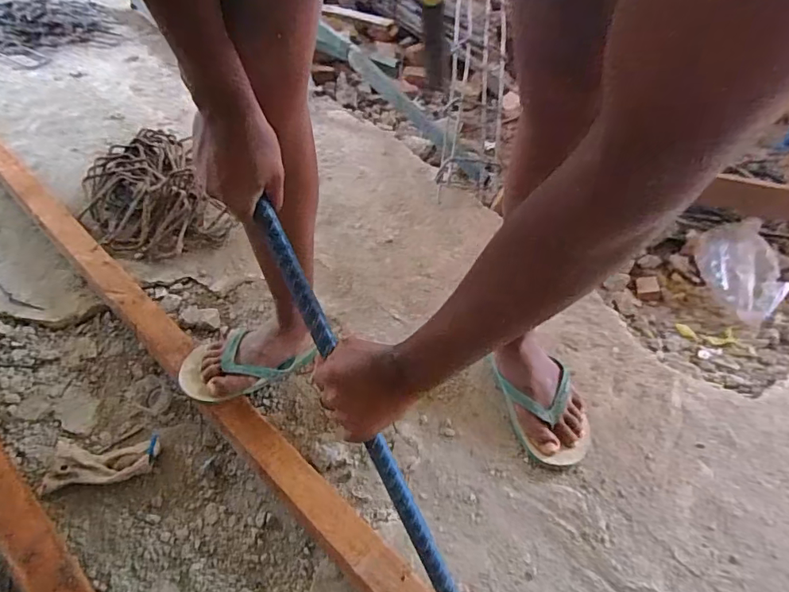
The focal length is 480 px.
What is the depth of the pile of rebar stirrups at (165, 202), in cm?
106.9
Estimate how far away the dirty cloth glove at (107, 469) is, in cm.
73.9
